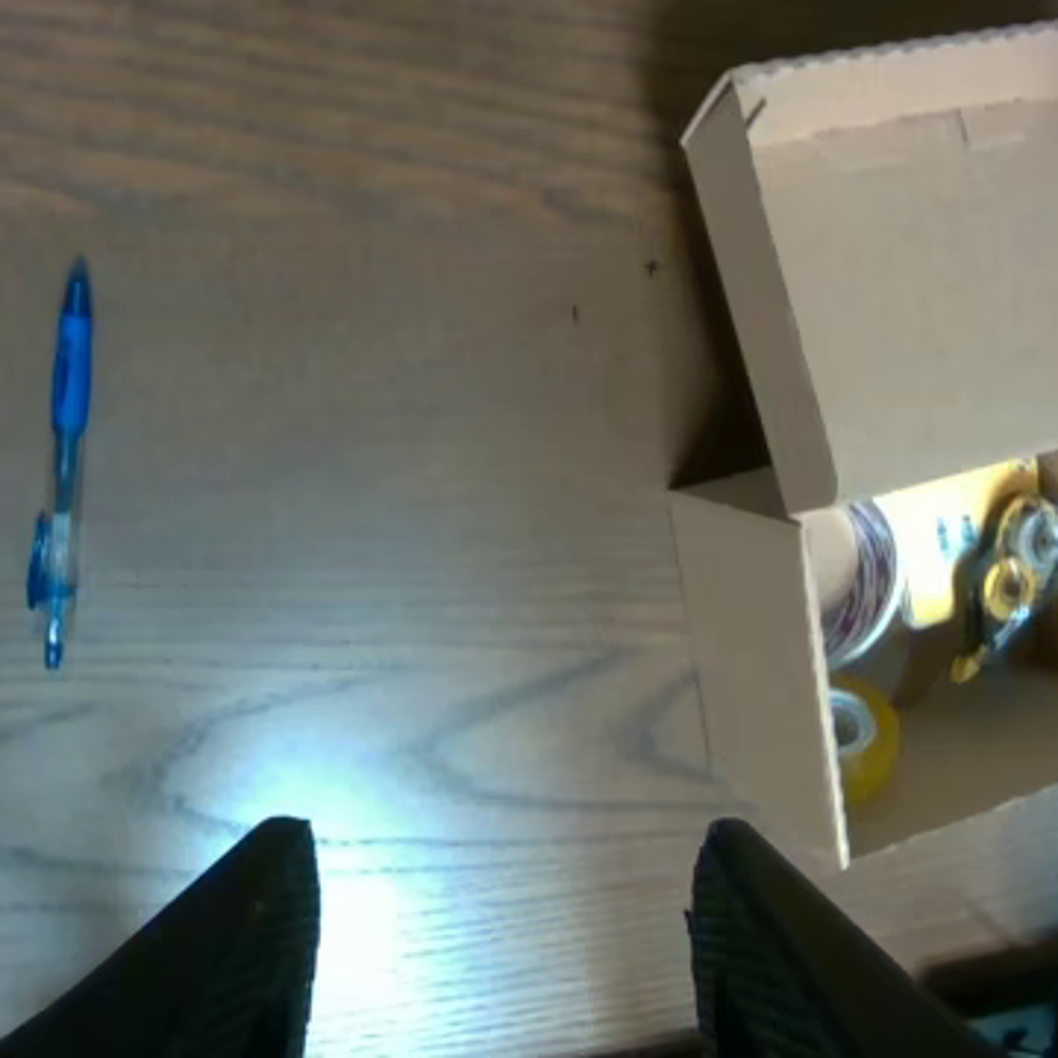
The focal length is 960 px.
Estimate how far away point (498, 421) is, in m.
0.388
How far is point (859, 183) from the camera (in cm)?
33.9
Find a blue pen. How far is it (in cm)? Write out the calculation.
Location: (51, 571)
Edge pixels: (45, 662), (75, 263)
Span in the image = sqrt((75 - 45)^2 + (662 - 263)^2) = 400 px
Actual span ≈ 14.5 cm
Depth = focal length * actual span / span in the image = 960 * 14.5 / 400 = 34.8 cm
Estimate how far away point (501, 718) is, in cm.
40.9
